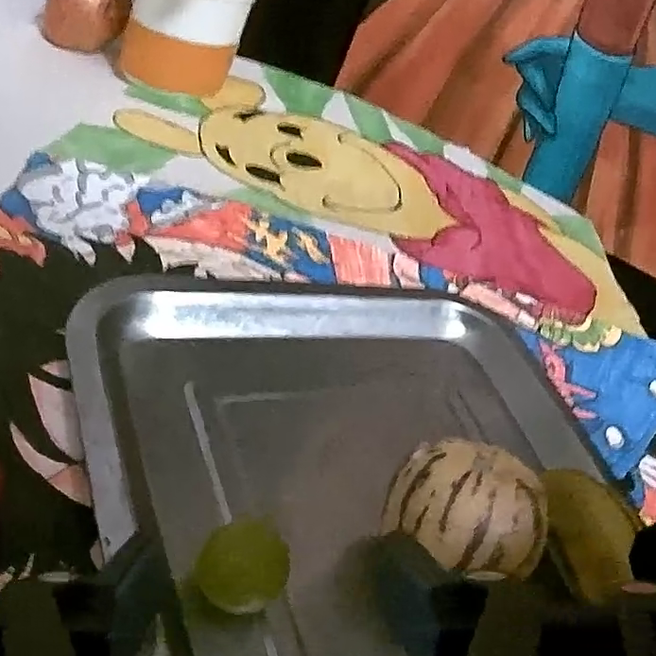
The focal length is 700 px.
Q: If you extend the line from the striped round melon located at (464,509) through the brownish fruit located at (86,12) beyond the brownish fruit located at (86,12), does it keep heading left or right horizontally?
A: Left
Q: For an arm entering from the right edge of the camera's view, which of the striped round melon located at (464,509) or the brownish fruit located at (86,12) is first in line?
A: The striped round melon
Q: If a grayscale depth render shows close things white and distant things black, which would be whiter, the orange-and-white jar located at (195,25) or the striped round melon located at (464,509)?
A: The striped round melon
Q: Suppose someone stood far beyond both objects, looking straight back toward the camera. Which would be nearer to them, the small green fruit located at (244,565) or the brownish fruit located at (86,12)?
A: The brownish fruit
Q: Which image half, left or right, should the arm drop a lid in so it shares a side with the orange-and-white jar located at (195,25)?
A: Left
